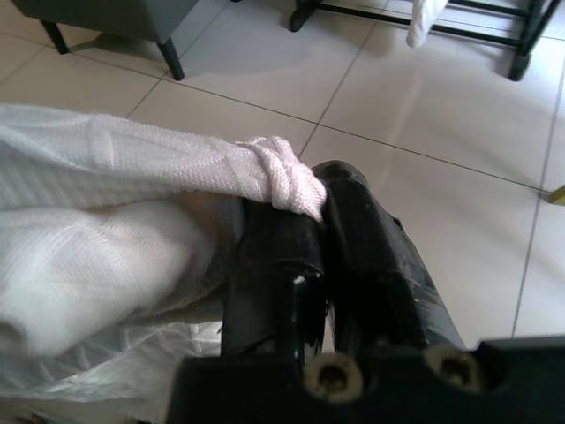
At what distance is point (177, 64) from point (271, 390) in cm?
113.7

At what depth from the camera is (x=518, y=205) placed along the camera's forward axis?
783 mm

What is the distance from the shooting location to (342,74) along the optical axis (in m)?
1.02

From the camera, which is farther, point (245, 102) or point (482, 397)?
point (245, 102)

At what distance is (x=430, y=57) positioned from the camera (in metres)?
1.02

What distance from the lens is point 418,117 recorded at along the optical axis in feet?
3.00

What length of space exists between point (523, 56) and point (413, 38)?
28.5 centimetres

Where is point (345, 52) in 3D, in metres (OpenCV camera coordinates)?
(0.187, -0.466, 1.063)

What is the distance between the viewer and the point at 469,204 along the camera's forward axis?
2.610 feet

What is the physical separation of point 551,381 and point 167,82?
3.885ft

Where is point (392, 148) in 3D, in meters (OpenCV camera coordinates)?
(0.270, -0.147, 0.878)

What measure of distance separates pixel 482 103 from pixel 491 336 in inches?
22.89

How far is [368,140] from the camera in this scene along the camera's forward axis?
0.90 m

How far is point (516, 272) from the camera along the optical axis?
0.71 meters

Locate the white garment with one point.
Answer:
(133, 177)

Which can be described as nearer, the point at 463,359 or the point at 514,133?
the point at 463,359

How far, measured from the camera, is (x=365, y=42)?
1076mm
